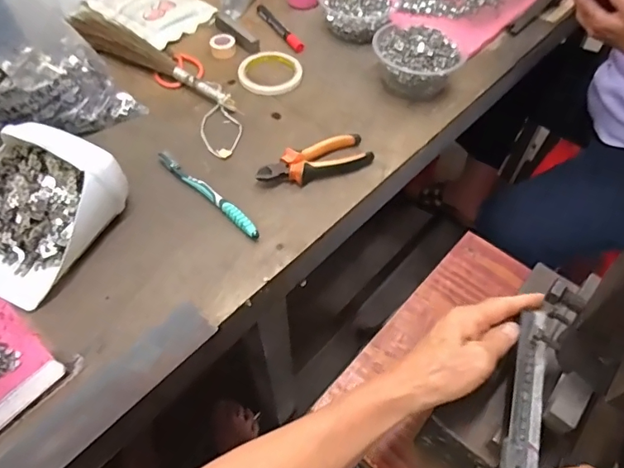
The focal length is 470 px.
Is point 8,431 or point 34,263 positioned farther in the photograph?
point 34,263

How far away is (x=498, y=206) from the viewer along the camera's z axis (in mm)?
860

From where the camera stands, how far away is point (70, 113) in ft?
2.004

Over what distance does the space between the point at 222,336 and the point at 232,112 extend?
0.331 meters

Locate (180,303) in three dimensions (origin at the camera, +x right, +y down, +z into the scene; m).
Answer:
(-0.136, 0.073, 0.501)

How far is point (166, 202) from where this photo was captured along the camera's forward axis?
578 millimetres

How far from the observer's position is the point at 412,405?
0.348 m

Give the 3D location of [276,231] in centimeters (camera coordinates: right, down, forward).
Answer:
(-4.1, -0.4, 55.8)

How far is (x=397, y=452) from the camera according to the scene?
44.9cm

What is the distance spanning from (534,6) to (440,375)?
2.523 ft

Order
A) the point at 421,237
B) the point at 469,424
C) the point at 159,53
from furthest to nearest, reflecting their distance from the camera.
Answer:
the point at 421,237 → the point at 159,53 → the point at 469,424

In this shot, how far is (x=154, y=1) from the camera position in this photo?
2.586 ft

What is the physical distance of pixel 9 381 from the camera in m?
0.444

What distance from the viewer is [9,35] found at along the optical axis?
598 millimetres

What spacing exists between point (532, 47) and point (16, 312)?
82.6 cm

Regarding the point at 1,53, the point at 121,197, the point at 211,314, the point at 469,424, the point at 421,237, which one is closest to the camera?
the point at 469,424

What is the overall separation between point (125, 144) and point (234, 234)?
217mm

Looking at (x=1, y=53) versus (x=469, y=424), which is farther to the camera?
(x=1, y=53)

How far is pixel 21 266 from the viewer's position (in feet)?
1.694

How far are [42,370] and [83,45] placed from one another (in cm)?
41.7

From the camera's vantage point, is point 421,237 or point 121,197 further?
point 421,237

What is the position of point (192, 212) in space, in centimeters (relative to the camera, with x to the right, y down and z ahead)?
(-14.1, -2.6, 57.1)

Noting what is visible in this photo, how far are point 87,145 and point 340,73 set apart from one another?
390 mm
